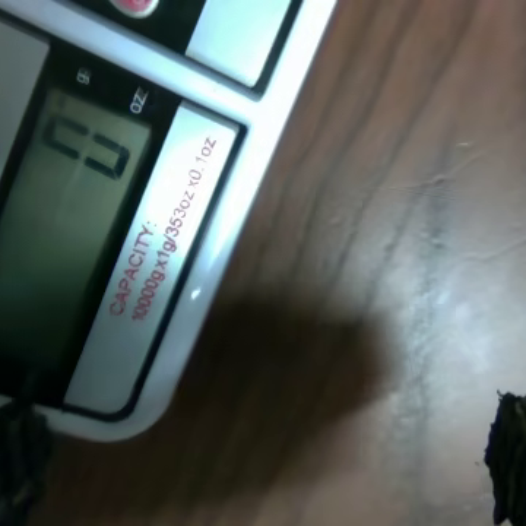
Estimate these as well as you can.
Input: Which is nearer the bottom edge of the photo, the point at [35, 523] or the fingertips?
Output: the point at [35, 523]
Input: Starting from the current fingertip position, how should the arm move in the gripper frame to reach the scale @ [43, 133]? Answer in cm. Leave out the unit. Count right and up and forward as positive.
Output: -4.2, 5.5, 1.9
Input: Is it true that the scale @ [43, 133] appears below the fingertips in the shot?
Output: no
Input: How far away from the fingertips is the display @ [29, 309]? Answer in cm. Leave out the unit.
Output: 5.3
